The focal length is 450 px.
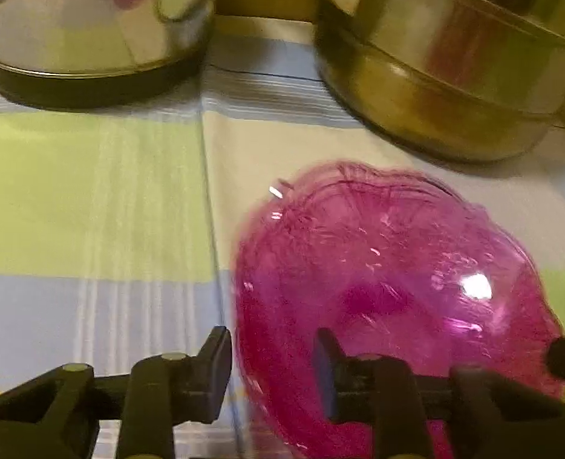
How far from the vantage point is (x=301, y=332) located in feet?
0.689

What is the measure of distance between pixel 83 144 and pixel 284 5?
0.307m

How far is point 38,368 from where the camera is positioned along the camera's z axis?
193 mm

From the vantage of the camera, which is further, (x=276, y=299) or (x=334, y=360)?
(x=276, y=299)

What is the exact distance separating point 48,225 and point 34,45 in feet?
0.469

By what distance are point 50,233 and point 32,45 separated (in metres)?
0.150

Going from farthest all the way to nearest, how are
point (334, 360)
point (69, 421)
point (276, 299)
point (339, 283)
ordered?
point (339, 283), point (276, 299), point (334, 360), point (69, 421)

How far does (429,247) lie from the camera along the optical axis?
0.829 ft

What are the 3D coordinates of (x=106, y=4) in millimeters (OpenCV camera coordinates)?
(-124, -159, 273)

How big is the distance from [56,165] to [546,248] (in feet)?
1.255

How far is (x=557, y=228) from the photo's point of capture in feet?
1.154

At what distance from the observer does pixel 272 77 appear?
399 mm

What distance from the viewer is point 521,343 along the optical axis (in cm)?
21.8

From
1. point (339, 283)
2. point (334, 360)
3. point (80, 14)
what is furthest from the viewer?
point (80, 14)

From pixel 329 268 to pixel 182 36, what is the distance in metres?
0.220

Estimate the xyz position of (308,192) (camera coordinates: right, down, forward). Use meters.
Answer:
(0.013, -0.019, 0.236)

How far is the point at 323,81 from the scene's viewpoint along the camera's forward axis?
1.357 ft

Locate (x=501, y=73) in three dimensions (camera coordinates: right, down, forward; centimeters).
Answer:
(16.2, -11.4, 29.0)

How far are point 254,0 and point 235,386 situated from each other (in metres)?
0.424

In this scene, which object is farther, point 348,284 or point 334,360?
point 348,284

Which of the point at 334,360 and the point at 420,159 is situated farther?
the point at 420,159

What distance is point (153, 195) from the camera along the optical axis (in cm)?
28.6

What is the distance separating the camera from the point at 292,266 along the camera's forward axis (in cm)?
22.3
